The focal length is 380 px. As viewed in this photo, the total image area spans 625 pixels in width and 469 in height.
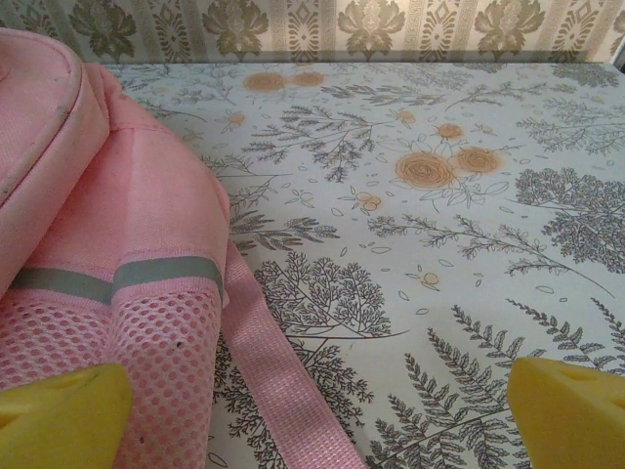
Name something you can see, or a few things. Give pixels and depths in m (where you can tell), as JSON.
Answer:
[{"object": "bag", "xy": [118, 225], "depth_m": 0.147}, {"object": "flat grey strip", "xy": [118, 278], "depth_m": 0.127}, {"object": "ribbed pink strap", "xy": [284, 382], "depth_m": 0.167}, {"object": "mesh pocket", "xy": [147, 362]}]

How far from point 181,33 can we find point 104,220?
33.7 centimetres

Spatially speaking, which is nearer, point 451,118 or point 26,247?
point 26,247

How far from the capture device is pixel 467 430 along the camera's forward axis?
15.3 centimetres

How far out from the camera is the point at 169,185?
155 millimetres

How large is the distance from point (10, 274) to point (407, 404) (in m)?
0.153

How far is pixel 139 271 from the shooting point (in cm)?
12.6

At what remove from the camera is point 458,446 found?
14.9cm

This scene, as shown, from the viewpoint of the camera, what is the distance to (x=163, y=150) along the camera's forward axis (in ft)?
0.551

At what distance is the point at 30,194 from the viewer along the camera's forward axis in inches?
4.84

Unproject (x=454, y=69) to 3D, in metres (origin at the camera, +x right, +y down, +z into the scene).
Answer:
(0.136, -0.160, 0.369)

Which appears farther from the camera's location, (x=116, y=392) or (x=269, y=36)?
(x=269, y=36)

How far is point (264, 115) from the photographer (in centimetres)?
31.7

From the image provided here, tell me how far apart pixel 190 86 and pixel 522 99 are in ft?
0.981

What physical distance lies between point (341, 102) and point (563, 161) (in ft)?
0.585

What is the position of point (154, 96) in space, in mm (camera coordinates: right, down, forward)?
(-145, -124, 341)

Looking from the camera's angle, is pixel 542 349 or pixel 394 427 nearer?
pixel 394 427

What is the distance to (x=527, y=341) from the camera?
178mm
